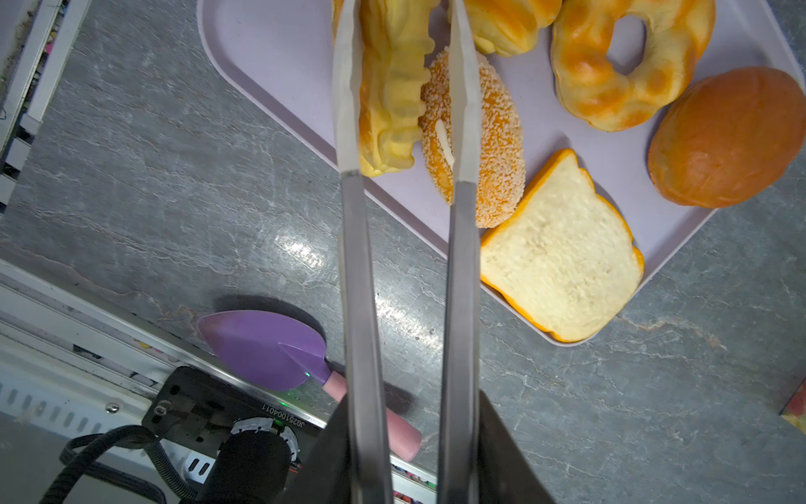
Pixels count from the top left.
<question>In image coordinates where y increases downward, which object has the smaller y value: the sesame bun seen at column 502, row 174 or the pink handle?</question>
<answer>the sesame bun</answer>
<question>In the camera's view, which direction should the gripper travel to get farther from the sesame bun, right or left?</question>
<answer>left</answer>
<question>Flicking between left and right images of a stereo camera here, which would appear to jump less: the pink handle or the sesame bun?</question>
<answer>the pink handle</answer>
